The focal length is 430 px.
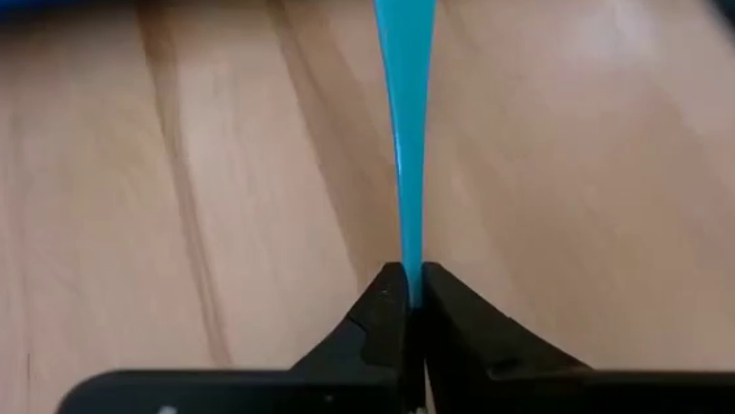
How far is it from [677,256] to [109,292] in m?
0.179

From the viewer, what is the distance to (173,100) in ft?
0.476

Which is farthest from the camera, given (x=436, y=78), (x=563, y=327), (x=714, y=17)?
(x=714, y=17)

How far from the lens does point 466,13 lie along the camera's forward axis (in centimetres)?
17.1

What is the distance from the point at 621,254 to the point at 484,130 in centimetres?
6.1

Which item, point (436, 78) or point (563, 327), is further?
point (436, 78)

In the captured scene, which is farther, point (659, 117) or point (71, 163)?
point (659, 117)

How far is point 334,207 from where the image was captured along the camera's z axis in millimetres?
136

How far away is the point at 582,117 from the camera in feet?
0.516

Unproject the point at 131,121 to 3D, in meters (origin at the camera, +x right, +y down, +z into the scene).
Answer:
(-0.078, -0.028, 0.141)

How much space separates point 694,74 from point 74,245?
23.4cm

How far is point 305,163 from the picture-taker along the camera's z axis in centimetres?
14.1

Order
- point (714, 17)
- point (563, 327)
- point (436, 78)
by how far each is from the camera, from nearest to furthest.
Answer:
point (563, 327) < point (436, 78) < point (714, 17)

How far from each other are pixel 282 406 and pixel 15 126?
0.505ft

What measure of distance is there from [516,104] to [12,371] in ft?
0.578

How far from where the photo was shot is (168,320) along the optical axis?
11.9cm

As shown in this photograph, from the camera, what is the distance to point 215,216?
13.2cm

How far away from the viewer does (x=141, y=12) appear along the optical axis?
157 millimetres

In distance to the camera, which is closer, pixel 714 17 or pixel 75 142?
pixel 75 142

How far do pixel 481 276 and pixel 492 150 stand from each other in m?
0.046

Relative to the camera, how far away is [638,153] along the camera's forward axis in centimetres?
15.4

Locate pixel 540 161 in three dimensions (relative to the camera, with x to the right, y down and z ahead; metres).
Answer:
(0.061, -0.016, 0.149)

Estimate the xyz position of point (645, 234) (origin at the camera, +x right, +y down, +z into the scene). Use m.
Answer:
(0.094, 0.009, 0.142)
